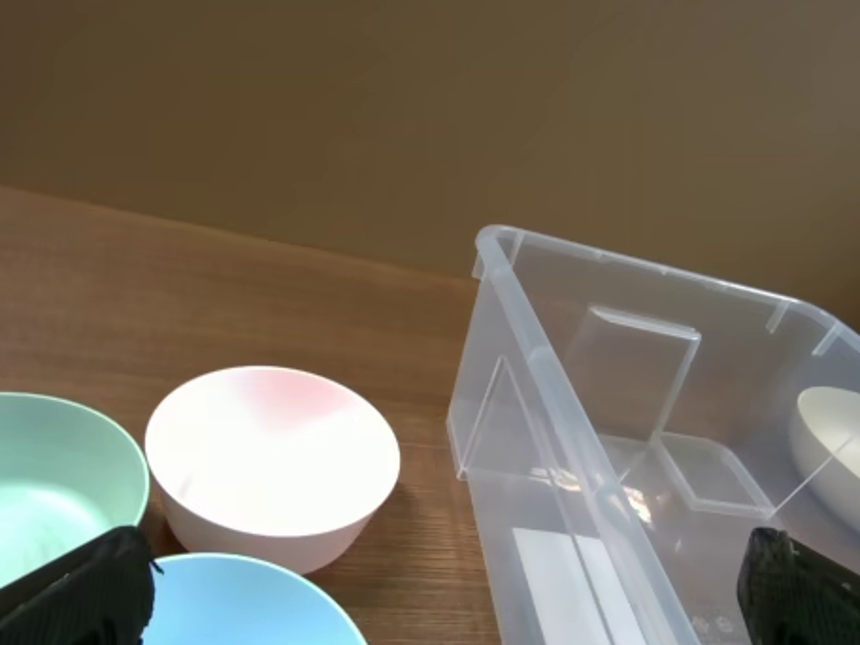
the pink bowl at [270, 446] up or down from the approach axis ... Down
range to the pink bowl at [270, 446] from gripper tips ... 270 millimeters
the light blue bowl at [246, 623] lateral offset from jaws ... Left 80 millimeters
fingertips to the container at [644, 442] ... 413 millimeters
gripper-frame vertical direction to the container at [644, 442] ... Down
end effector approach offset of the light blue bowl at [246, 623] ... 95 millimeters
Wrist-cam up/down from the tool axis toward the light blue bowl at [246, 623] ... Down
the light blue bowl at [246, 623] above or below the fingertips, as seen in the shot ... Below
